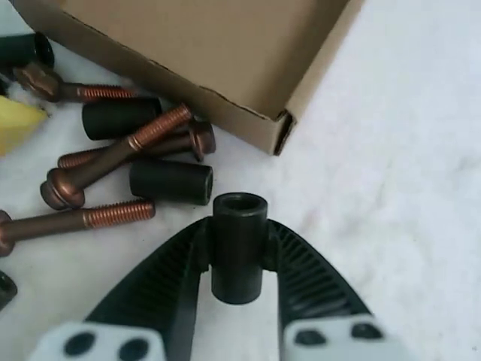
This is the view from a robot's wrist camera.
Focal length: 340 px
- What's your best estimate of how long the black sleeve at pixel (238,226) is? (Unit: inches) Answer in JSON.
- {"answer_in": 1.7}
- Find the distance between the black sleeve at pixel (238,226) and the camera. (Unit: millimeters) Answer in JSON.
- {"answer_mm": 117}
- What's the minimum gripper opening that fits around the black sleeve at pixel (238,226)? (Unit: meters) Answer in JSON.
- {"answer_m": 0.019}
